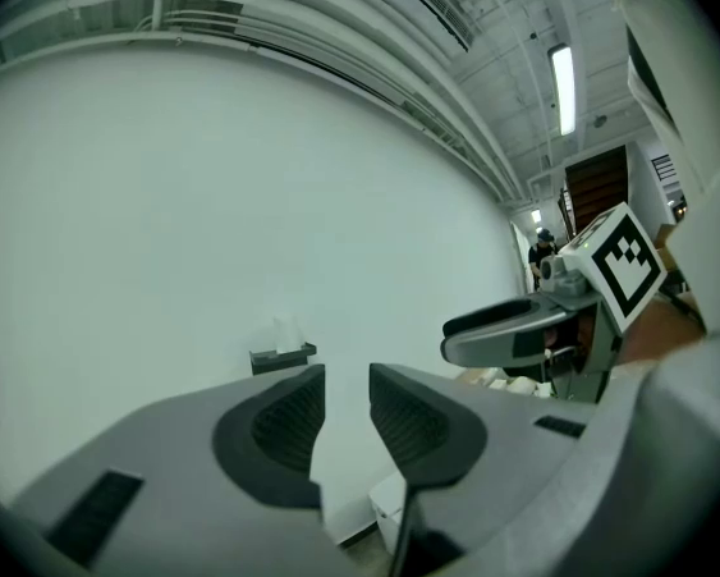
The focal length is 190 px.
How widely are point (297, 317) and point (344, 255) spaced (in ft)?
0.932

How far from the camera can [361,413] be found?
64.6cm

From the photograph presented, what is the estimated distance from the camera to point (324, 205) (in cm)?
67.0

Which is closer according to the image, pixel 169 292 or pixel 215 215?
pixel 169 292

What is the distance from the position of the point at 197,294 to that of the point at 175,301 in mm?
58

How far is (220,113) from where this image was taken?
437 millimetres

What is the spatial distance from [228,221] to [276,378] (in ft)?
1.808

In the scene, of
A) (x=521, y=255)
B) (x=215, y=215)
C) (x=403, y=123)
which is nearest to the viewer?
(x=215, y=215)

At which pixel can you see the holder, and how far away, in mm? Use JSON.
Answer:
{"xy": [283, 357], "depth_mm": 424}

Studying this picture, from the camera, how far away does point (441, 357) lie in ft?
3.275

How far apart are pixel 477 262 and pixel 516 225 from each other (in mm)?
3268

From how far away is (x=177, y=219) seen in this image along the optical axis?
0.370 m

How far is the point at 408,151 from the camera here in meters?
1.149

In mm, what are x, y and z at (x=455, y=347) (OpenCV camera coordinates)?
(75, 46, 141)

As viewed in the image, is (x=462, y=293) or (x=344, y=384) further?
(x=462, y=293)

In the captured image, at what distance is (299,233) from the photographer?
1.956ft

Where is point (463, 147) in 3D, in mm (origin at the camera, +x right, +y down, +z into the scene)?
(1069, -1387, 1538)

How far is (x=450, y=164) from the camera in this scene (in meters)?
1.641
